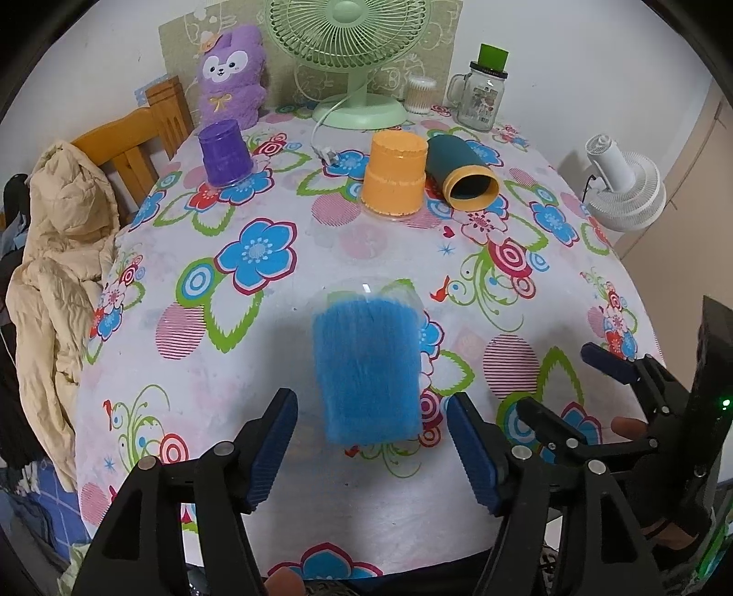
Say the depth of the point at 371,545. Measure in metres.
0.146m.
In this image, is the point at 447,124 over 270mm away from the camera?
Yes.
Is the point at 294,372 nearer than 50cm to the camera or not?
Yes.
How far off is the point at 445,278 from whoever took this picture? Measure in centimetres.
25.0cm.
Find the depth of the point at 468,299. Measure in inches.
9.5in.
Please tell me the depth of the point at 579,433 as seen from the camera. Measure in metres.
0.117m.
